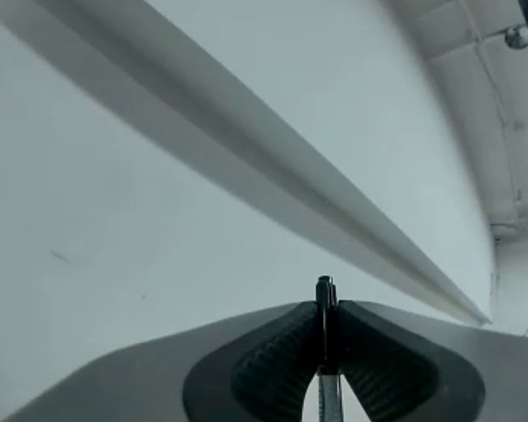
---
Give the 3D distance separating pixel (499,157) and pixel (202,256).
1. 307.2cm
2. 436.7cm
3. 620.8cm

1

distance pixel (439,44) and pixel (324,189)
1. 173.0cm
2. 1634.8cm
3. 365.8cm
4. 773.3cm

1

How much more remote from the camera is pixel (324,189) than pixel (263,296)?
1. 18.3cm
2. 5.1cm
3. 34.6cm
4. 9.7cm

4

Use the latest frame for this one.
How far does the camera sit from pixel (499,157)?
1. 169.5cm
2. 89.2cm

1

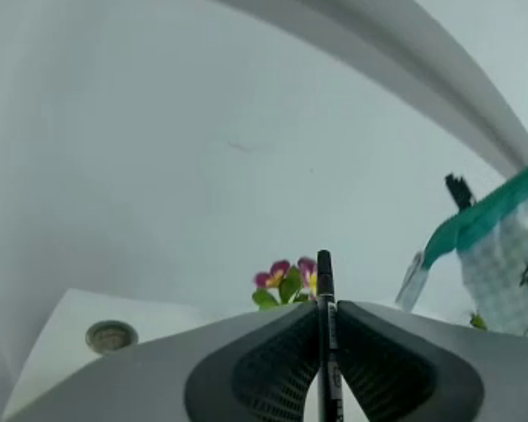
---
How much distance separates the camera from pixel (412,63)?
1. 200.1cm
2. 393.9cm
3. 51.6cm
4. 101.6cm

3

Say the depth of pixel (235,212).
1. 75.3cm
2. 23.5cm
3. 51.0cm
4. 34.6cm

3

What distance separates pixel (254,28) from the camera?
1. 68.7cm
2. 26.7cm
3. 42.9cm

3

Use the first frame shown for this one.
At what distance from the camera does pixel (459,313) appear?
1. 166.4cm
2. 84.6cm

1

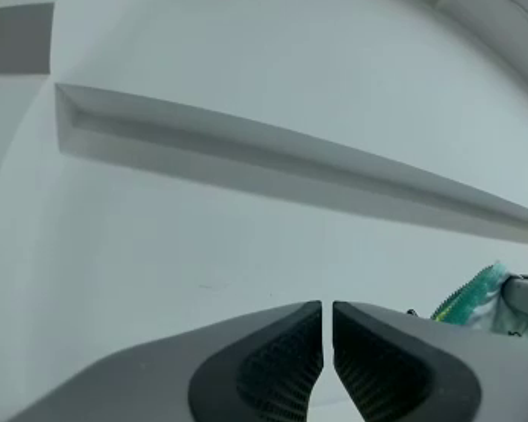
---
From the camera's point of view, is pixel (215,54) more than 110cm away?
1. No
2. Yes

1

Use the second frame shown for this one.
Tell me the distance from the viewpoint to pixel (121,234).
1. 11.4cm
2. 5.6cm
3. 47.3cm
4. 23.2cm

3

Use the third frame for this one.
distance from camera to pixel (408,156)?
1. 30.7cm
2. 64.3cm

2

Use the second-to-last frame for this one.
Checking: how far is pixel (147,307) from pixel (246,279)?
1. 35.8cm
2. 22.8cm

2

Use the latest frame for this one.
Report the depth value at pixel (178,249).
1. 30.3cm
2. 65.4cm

2

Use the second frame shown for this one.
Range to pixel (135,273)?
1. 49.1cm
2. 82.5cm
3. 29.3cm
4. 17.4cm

1

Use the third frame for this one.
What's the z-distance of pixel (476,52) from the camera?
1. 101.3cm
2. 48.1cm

1

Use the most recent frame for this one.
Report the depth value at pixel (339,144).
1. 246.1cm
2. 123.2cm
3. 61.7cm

3

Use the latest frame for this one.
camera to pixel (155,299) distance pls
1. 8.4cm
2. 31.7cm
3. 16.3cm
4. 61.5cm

4

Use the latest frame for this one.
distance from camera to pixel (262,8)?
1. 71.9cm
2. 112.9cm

1

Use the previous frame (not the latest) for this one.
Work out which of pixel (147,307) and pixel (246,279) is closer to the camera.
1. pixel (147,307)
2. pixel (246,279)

1

